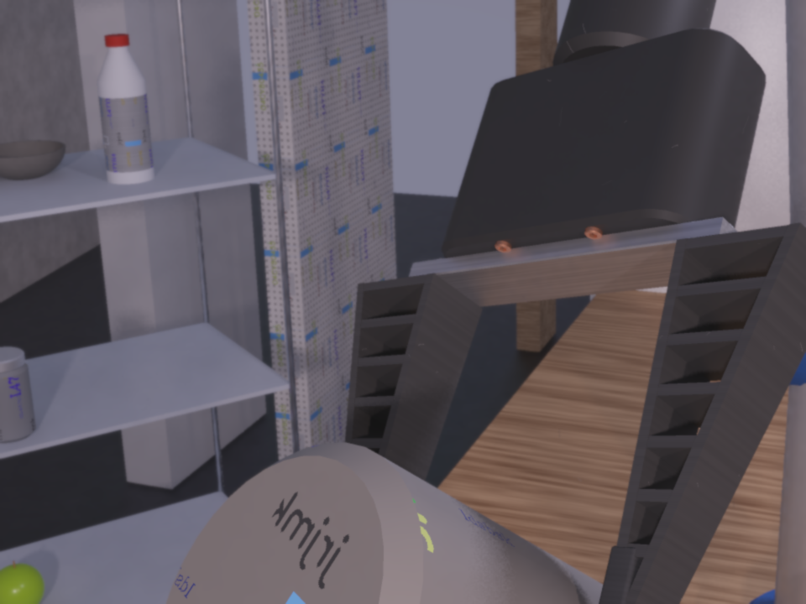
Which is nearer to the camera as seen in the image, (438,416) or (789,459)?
(438,416)

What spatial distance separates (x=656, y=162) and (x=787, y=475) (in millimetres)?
291

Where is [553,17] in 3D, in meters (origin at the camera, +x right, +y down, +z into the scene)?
(0.387, -0.732, 3.305)

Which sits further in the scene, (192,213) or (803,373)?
(192,213)

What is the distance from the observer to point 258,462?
288.9 centimetres

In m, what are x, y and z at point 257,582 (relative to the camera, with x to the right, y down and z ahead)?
(-0.034, 0.065, 0.299)

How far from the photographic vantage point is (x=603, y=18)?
0.393 metres

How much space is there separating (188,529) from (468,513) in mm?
1735

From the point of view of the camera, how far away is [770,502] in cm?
81.5

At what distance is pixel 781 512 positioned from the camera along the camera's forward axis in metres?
0.612

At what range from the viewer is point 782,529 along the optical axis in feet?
1.990

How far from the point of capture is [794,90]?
0.515m

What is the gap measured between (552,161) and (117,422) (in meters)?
1.346

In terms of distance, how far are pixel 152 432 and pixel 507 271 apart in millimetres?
2436

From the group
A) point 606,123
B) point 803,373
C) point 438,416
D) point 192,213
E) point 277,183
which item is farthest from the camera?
point 192,213

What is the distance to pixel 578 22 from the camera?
0.400 m

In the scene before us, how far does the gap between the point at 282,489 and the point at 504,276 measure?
0.116 m

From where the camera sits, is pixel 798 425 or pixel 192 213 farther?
pixel 192 213

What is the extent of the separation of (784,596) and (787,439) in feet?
0.256

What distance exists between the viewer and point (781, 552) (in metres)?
0.610

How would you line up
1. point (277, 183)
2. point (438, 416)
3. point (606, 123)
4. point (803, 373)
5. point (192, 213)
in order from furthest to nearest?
1. point (192, 213)
2. point (277, 183)
3. point (803, 373)
4. point (438, 416)
5. point (606, 123)

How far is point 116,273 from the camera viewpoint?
8.686 ft

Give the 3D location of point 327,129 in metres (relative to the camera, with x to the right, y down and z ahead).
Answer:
(-0.131, -0.300, 2.237)
